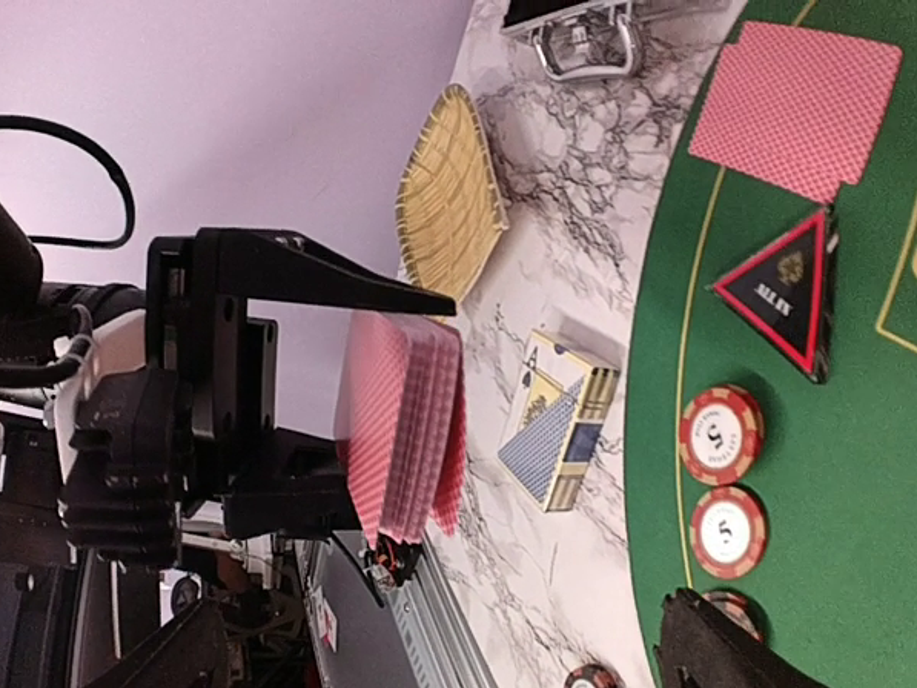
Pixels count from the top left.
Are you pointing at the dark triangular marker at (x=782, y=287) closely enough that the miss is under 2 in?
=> No.
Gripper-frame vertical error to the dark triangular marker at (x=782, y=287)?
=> 0.038 m up.
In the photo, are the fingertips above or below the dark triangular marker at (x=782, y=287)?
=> Below.
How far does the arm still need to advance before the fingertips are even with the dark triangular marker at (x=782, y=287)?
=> About 0.107 m.
